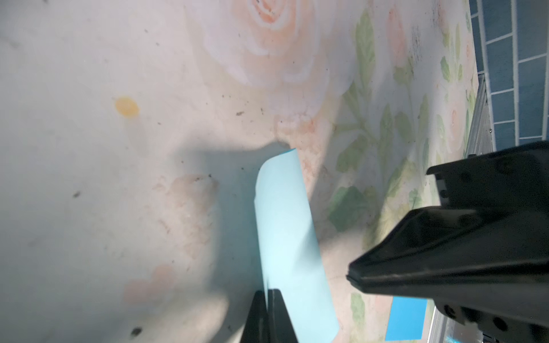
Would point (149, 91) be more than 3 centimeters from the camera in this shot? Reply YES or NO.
YES
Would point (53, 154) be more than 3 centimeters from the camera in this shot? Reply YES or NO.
YES
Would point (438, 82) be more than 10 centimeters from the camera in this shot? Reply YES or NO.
YES
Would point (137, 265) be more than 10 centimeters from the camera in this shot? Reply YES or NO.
NO
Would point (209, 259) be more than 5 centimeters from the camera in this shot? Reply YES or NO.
YES
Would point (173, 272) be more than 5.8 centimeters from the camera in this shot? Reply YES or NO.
YES
